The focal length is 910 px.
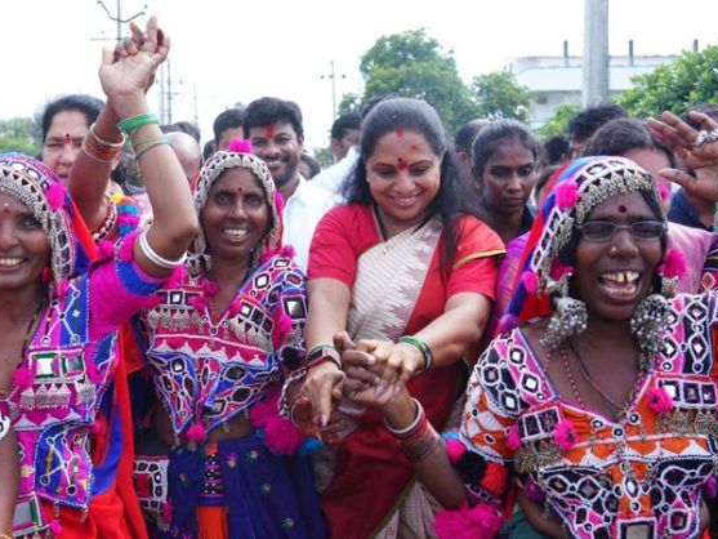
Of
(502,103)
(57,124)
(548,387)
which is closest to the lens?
(548,387)

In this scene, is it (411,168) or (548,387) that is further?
(411,168)

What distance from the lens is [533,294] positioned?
2907mm

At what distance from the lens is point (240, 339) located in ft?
11.4

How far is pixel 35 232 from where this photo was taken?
3073 mm

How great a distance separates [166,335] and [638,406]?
1.74 metres

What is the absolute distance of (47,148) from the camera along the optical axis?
14.4ft

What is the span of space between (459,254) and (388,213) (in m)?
0.35

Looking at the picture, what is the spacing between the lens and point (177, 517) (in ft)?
11.3

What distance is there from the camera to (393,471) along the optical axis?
11.7 feet

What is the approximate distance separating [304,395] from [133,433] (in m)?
0.95

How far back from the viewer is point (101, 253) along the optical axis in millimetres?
3169

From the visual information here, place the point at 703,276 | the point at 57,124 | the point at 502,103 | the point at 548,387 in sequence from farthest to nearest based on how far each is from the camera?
the point at 502,103, the point at 57,124, the point at 703,276, the point at 548,387

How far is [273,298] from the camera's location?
3531 mm

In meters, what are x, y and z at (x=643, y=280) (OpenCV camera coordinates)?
(0.88, 0.03, 2.83)

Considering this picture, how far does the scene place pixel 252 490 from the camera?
3.44 meters

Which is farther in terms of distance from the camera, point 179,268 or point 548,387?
point 179,268

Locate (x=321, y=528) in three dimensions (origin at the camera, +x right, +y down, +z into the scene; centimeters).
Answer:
(-15, 102, 362)

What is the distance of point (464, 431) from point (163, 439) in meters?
1.29

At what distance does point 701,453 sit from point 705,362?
0.91ft

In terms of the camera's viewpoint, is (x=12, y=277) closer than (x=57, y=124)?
Yes

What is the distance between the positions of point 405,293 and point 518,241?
0.53 m

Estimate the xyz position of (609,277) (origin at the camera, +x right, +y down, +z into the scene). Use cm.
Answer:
(77, 3, 281)
